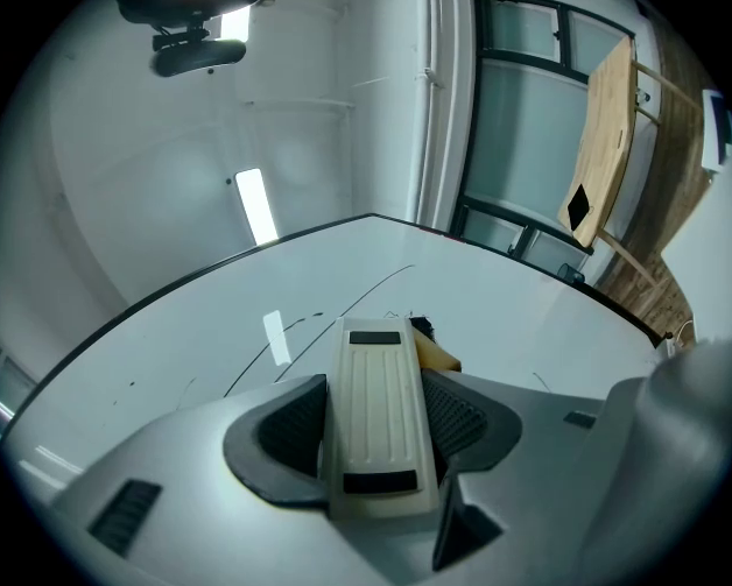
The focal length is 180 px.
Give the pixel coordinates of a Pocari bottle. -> I'd need a view that shows the Pocari bottle, and this one doesn't.
is there an eraser here
Reply YES or NO. -> YES
